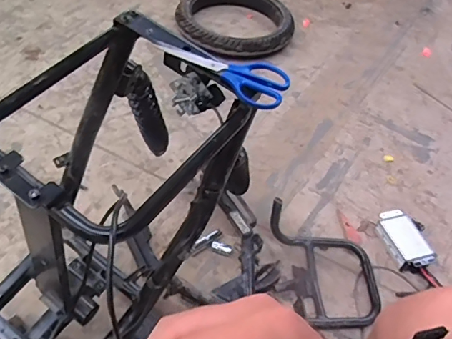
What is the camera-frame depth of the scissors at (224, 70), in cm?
53.6
